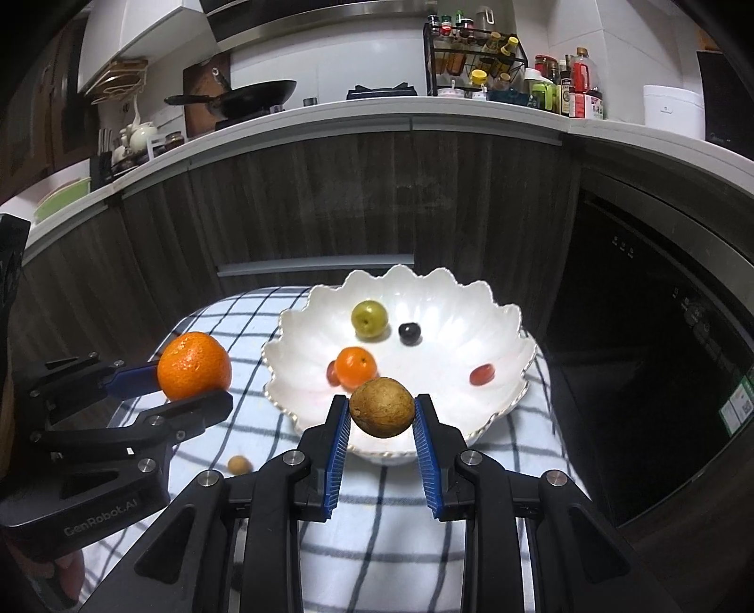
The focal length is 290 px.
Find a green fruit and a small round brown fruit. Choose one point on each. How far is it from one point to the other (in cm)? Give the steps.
Green fruit: pixel (367, 316), depth ≈ 36.3 cm
Small round brown fruit: pixel (383, 409), depth ≈ 10.5 cm
Difference in the image plane ≈ 4.6 cm
Depth difference = 36.3 - 10.5 = 25.8 cm
Total distance = √(difference in the image plane² + depth difference²) = √(4.6² + 25.8²) = 26.2 cm
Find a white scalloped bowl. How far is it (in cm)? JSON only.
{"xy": [467, 333], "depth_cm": 35.8}
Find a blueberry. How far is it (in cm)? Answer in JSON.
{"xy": [409, 333], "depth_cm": 36.1}
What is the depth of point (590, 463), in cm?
48.3
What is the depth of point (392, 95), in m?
0.618
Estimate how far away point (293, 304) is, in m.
0.471
